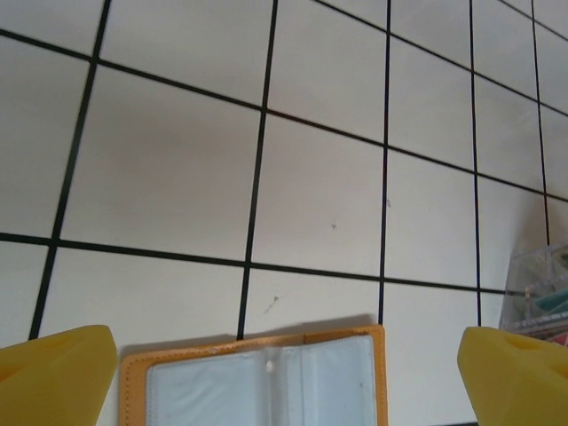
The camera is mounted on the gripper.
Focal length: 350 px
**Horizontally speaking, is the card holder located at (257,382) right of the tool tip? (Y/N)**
N.

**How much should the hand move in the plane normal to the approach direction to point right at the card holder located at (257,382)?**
Left 0.6 in, then down 3.8 in.

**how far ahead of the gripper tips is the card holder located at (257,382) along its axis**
2.5 in.

